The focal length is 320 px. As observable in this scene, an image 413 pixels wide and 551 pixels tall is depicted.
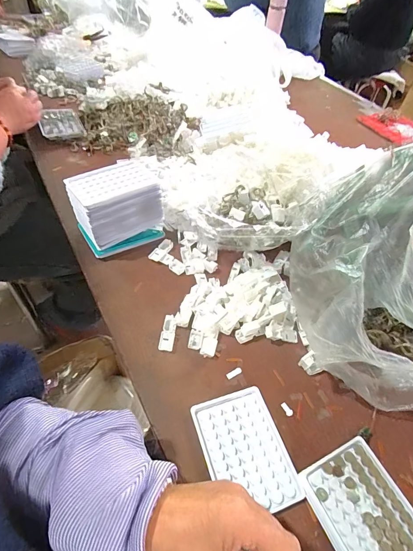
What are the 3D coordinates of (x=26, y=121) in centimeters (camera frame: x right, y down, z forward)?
(-39.5, -34.0, 71.5)

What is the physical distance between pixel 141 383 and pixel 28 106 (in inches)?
26.06

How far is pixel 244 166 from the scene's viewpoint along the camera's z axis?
715 mm

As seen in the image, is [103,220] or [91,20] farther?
[91,20]

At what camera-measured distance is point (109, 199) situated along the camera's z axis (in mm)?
504

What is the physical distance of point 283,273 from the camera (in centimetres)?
58.6

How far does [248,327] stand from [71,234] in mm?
358

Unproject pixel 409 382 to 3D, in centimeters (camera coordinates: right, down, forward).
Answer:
(27.1, 14.2, 43.1)

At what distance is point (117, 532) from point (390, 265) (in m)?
0.435

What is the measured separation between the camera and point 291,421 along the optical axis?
0.419m

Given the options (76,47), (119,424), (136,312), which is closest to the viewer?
(119,424)

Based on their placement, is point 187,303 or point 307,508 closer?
point 307,508

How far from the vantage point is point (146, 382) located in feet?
1.408

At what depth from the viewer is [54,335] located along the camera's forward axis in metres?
1.136

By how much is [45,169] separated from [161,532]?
2.348 feet

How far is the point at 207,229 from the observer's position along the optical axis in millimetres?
534

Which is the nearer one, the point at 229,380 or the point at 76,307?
the point at 229,380

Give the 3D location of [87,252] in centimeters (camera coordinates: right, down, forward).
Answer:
(-20.5, -4.0, 56.0)

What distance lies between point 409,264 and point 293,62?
4.403ft

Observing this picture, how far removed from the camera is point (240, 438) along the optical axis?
1.302 feet

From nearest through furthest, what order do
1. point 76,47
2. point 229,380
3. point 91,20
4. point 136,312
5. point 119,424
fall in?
point 119,424 < point 229,380 < point 136,312 < point 76,47 < point 91,20

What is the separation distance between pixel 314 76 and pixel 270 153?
3.197ft

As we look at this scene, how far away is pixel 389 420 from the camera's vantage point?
17.23 inches
